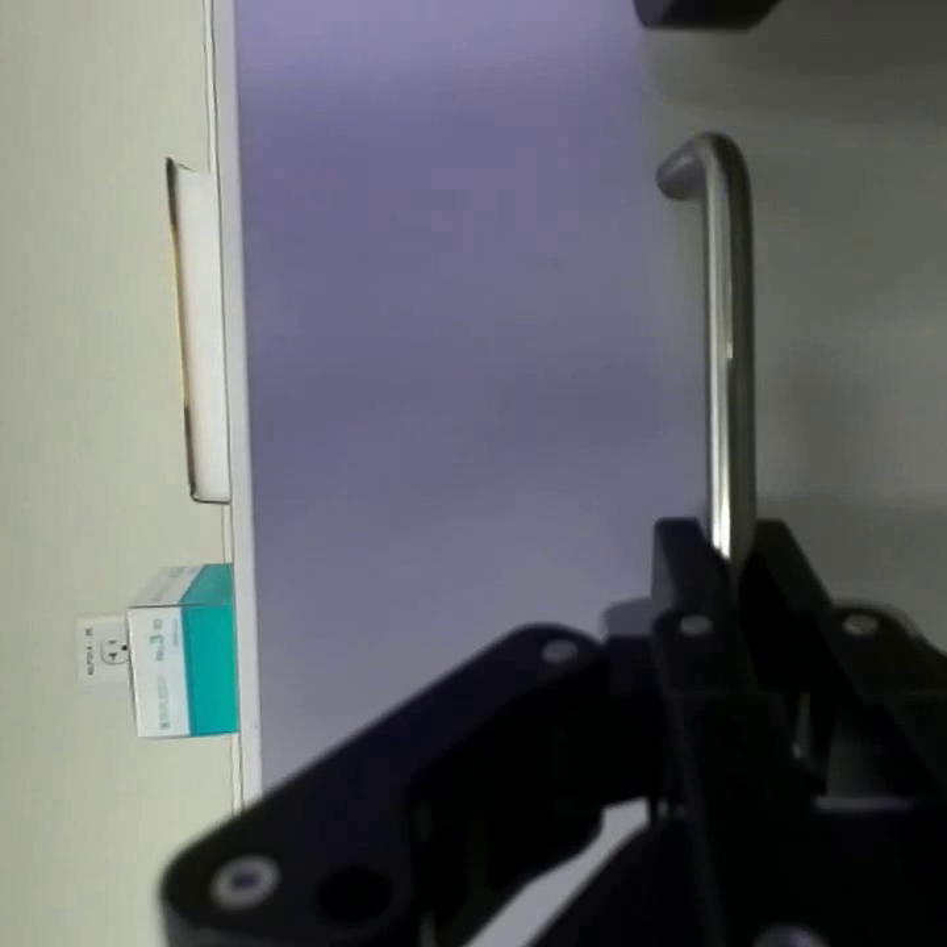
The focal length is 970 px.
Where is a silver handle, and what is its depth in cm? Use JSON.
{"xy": [703, 172], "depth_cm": 16.7}
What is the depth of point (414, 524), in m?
0.178
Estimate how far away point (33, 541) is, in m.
1.020
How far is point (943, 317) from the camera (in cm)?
18.9
